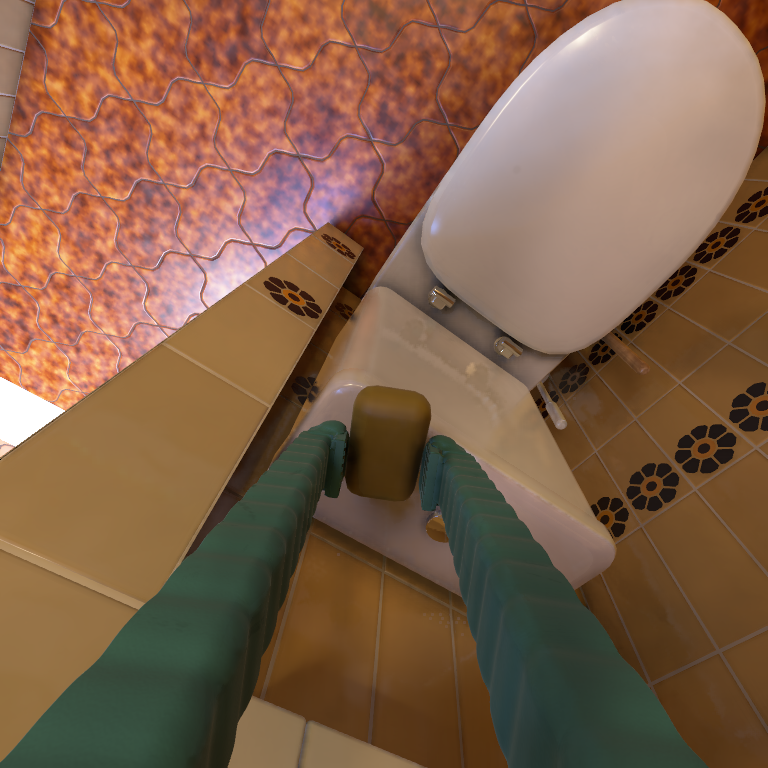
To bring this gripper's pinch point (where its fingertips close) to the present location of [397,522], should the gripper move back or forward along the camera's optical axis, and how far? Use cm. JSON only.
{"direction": "forward", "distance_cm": 15.6}

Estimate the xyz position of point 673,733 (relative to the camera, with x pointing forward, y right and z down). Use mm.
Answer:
(70, 48, 58)

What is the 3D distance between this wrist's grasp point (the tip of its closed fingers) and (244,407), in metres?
0.14

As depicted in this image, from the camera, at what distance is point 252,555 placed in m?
0.11

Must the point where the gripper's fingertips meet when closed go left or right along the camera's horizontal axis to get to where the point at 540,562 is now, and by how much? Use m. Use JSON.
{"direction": "right", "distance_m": 0.048}

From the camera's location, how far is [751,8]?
2.725 ft

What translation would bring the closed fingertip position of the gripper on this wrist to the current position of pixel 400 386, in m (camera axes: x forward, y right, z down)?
(0.135, 0.017, -0.053)

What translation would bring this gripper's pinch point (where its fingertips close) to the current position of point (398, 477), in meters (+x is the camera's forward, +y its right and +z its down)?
(-0.002, 0.010, 0.010)

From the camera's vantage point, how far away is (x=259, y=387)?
40.1 cm

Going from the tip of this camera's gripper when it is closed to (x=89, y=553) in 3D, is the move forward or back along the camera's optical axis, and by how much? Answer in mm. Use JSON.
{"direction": "back", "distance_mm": 82}

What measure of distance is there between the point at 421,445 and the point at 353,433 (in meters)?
0.05

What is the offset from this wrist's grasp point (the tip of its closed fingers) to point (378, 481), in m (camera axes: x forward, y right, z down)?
(0.001, -0.004, 0.013)

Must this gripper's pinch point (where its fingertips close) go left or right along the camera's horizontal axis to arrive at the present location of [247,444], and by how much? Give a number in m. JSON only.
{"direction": "left", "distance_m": 0.110}

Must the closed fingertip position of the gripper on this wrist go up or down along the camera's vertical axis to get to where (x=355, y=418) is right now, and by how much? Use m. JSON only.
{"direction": "up", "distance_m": 0.033}

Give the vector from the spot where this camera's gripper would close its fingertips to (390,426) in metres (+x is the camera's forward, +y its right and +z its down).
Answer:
(-0.021, 0.004, -0.028)

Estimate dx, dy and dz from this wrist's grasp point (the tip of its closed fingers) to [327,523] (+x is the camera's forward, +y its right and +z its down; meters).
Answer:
(0.166, -0.062, 0.098)

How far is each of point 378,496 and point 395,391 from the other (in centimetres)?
8.1

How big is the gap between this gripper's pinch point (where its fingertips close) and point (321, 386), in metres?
0.20

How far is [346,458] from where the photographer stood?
0.30 meters

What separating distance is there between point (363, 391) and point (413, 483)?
0.258 ft
